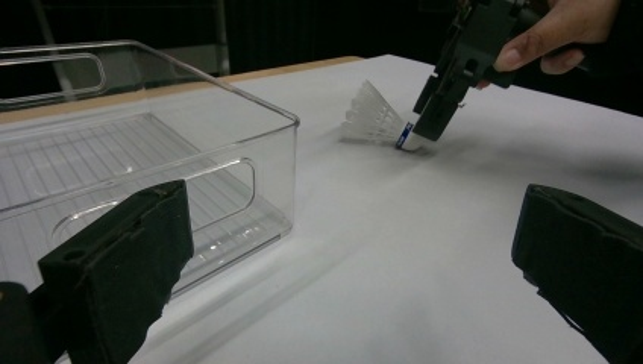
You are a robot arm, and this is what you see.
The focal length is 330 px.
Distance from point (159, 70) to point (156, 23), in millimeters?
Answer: 1431mm
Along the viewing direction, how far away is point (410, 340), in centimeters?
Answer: 16.2cm
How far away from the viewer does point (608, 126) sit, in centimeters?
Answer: 43.1cm
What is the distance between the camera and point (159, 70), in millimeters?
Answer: 302mm
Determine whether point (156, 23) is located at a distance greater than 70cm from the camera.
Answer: Yes
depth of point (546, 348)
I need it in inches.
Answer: 6.4in
